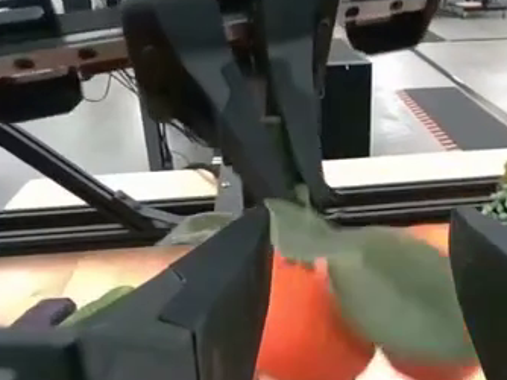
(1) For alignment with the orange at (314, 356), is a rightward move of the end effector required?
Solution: No.
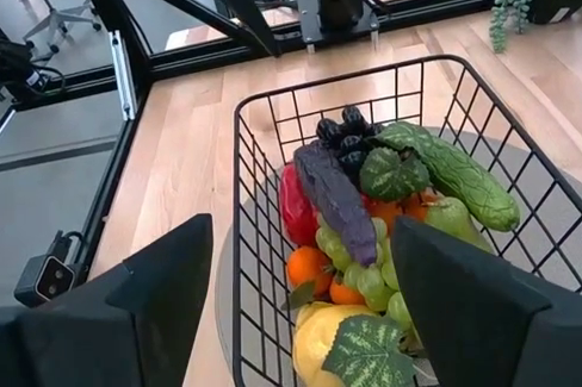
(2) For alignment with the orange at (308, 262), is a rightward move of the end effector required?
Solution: Yes.
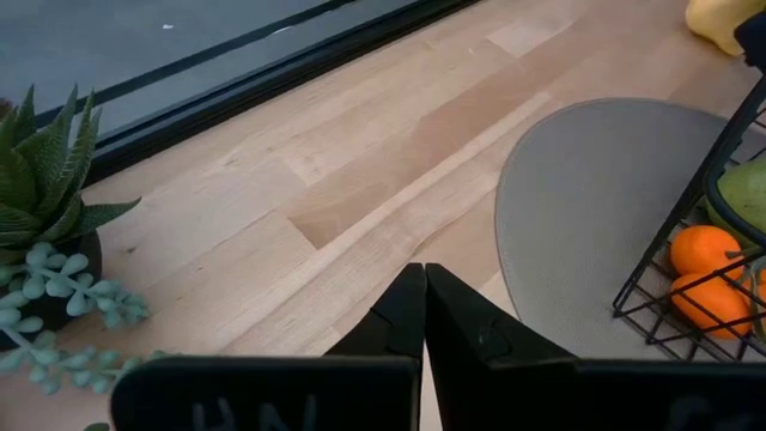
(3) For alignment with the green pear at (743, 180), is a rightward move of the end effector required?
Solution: Yes.
